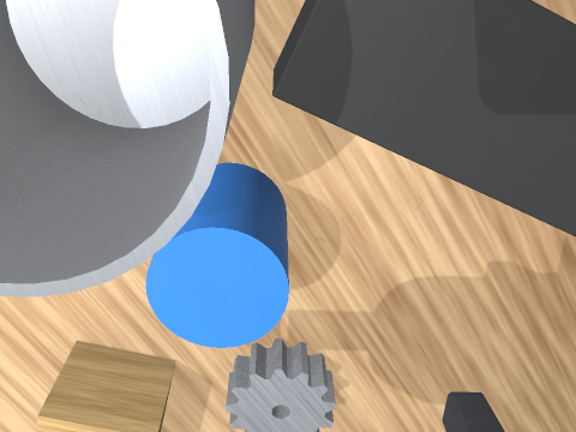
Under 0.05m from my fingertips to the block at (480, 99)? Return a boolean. False
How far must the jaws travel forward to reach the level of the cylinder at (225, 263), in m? Roughly 0.043m.
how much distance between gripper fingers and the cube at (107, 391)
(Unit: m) Roughly 0.109m.
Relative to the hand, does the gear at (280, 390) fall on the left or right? Right.
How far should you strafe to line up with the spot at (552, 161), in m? 0.092m to the right.
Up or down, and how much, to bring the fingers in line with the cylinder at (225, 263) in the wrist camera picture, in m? 0.011m up.
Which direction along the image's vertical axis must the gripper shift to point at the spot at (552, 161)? Up.
